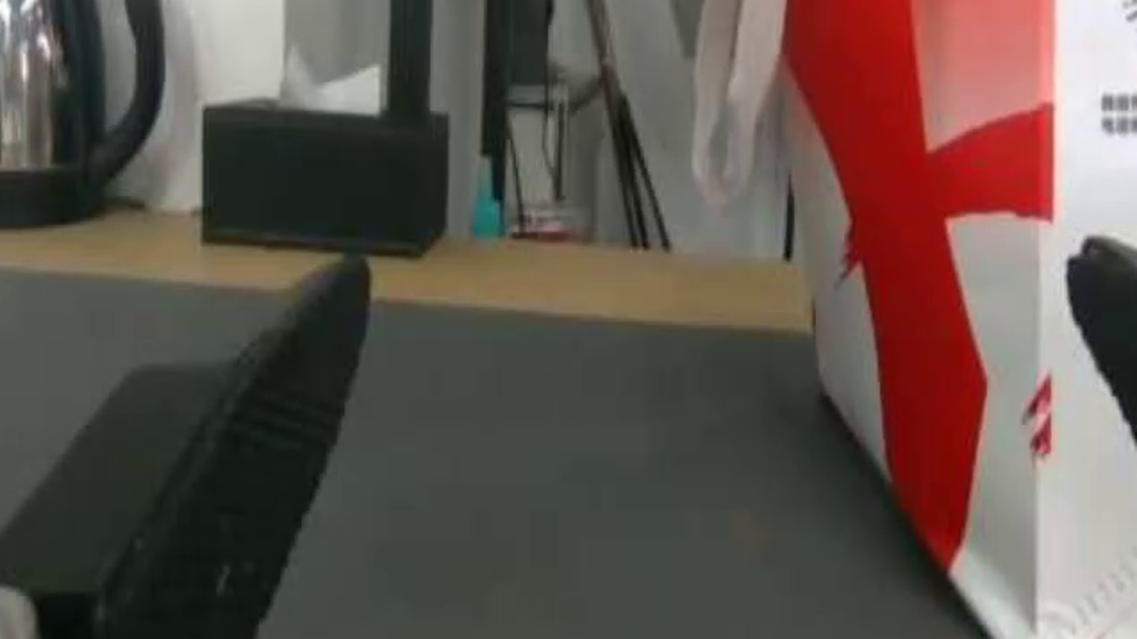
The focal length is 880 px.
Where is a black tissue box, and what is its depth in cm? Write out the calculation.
Position in the image: (297, 179)
Edges: (204, 169), (446, 185)
Span in pixels = sqrt((446 - 204)^2 + (185 - 169)^2) = 243 px
Actual span ≈ 21.5 cm
Distance = focal length * actual span / span in pixels = 880 * 21.5 / 243 = 77.9 cm
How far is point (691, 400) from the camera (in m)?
0.541
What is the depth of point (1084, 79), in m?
0.299
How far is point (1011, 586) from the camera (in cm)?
31.5
